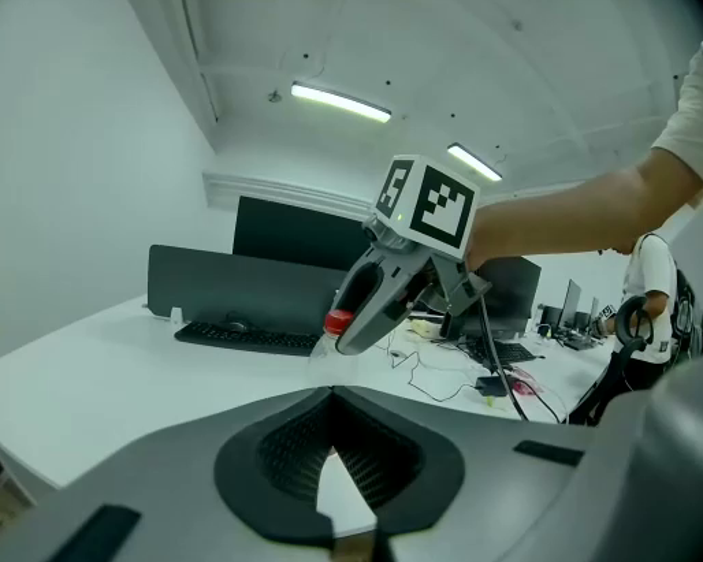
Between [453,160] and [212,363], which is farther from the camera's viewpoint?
[453,160]

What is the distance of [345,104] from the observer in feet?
6.520

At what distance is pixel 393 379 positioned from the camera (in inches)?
21.08

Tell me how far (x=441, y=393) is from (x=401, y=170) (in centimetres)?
54.9

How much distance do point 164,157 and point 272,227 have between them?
191.2 cm

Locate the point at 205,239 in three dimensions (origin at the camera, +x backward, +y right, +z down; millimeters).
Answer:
(-2857, -2356, -702)

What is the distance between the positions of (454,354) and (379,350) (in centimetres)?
33.7

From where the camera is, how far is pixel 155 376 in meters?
0.286

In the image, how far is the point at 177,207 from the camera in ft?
5.998

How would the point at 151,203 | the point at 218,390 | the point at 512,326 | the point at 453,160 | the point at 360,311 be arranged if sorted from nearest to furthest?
the point at 360,311 < the point at 218,390 < the point at 512,326 < the point at 151,203 < the point at 453,160

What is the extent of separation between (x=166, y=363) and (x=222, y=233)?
3.247 m

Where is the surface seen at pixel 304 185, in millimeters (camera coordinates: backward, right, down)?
(-3070, -722, -1535)

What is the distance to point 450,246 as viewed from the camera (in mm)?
155

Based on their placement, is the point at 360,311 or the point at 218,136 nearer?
the point at 360,311

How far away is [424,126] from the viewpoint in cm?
280.9

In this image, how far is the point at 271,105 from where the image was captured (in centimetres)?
257.0

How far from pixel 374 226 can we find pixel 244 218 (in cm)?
65.2

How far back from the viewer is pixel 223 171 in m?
2.706

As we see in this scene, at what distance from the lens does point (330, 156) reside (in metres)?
3.259

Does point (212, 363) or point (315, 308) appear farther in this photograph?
point (315, 308)

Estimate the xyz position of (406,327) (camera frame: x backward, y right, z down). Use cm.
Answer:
(-109.4, 30.2, 24.9)

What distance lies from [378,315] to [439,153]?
430.2 centimetres

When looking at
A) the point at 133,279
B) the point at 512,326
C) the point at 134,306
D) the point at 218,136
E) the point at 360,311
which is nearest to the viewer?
the point at 360,311
